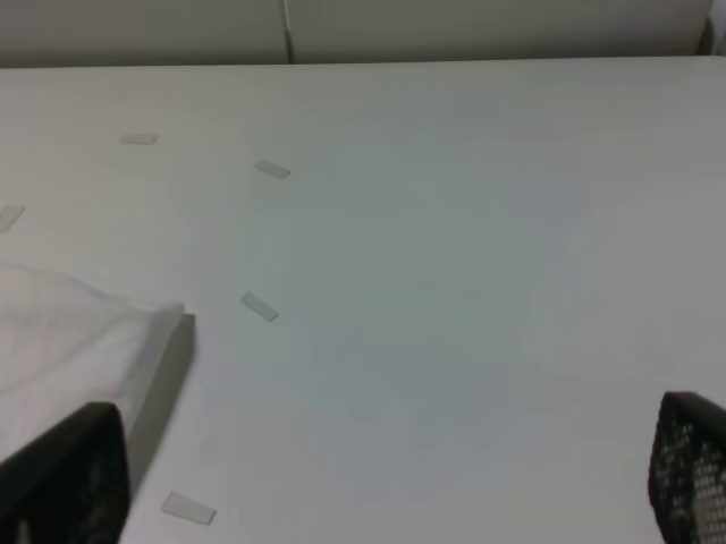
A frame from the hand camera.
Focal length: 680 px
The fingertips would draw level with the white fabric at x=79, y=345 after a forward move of 9.6 in.
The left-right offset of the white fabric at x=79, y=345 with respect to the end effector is 6.3 in left.
